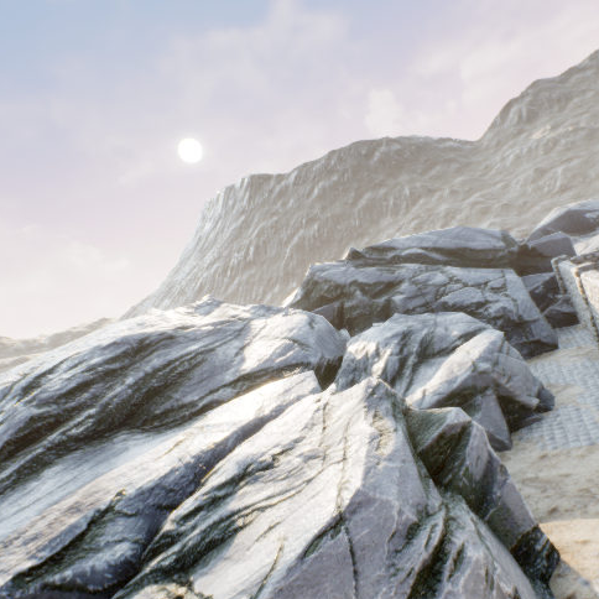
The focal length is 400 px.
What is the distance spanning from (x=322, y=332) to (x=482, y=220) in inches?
2188

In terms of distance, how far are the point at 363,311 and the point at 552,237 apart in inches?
450

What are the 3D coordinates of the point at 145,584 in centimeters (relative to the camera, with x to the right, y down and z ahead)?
(-223, 419, 594)

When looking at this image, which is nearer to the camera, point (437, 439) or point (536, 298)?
point (437, 439)

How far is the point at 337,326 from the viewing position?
2081 cm

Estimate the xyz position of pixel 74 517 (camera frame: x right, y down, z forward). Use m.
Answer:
(-3.88, 3.82, 7.19)

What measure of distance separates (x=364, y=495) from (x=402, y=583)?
89cm

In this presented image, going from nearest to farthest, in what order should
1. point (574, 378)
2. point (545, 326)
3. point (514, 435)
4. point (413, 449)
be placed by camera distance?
point (413, 449) → point (514, 435) → point (574, 378) → point (545, 326)

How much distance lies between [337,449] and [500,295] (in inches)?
568

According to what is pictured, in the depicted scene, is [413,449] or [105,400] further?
[105,400]

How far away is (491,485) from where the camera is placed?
5988mm

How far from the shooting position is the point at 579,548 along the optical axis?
5910 millimetres

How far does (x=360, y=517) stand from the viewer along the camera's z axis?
13.7 feet

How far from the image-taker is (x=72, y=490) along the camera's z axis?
336 inches

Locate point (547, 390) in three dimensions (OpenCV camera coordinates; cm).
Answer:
(759, 279, 1142)

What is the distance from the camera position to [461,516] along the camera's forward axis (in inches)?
187

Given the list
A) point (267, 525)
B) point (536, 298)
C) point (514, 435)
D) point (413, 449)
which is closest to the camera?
point (267, 525)

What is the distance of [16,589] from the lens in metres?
6.09

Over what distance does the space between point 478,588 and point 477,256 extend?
790 inches

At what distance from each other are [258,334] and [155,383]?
13.1ft

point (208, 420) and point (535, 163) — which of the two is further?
point (535, 163)

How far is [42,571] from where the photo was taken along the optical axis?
247 inches

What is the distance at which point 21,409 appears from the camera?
39.5 ft
